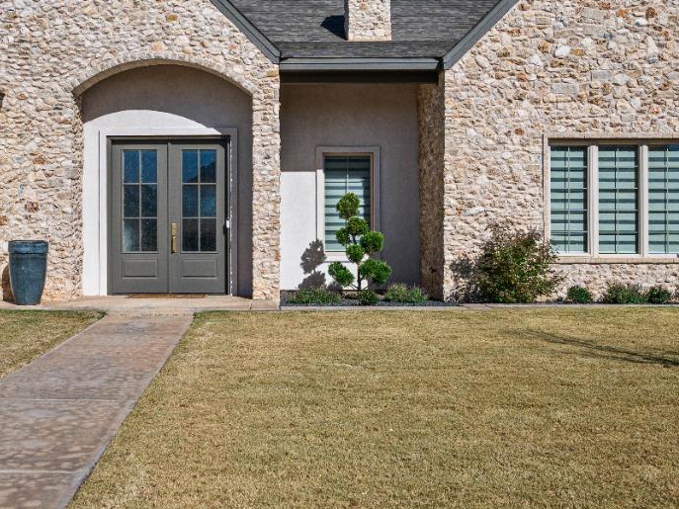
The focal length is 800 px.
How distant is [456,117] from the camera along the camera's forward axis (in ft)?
43.9

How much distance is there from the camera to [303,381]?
6.87 m

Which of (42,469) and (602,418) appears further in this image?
(602,418)

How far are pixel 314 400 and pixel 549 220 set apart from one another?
8.65m

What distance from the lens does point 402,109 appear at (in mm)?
15096

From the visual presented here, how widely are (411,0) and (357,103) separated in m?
3.34

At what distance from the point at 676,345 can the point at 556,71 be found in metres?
5.88

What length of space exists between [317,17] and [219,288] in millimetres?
6029

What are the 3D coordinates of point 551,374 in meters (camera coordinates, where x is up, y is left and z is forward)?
(-1.06, -1.87, 7.40)

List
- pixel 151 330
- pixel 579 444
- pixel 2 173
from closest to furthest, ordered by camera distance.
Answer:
pixel 579 444 < pixel 151 330 < pixel 2 173

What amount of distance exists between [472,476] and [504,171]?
9707 millimetres

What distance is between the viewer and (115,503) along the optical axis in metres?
3.81

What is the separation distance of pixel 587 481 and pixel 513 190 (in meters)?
9.59

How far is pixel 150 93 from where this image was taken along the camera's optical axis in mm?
13551

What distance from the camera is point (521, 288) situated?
43.6 feet

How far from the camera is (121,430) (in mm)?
5160

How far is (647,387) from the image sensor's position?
691 cm

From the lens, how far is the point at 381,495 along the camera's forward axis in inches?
159

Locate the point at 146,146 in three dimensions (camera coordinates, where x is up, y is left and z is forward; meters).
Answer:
(1.89, 3.38, 13.57)

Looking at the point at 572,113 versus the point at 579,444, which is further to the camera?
the point at 572,113

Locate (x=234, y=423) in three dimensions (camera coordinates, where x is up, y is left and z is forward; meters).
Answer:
(-1.14, 0.72, 5.37)

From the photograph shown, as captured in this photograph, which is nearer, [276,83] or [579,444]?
[579,444]

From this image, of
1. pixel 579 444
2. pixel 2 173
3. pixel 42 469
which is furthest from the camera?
pixel 2 173
